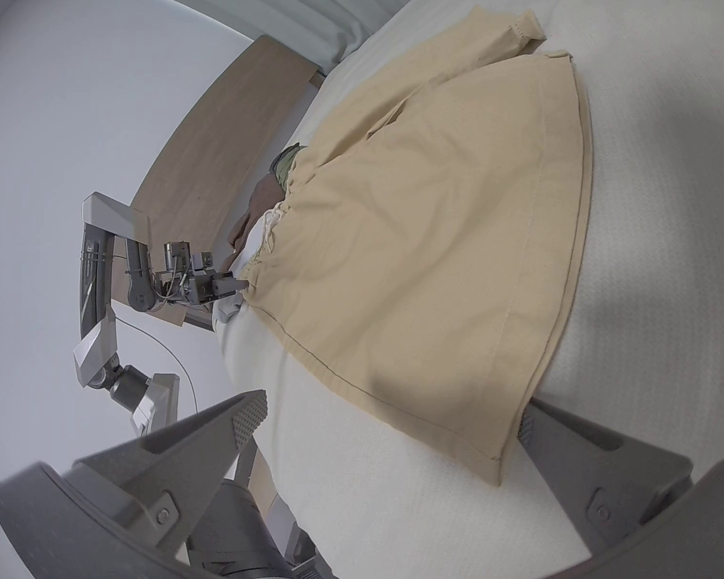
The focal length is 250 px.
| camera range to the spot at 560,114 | 8.8 cm |
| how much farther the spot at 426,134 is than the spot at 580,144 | 7.8 cm |
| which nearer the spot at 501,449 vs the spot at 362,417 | the spot at 501,449 |
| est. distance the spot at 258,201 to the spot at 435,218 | 58.5 cm |
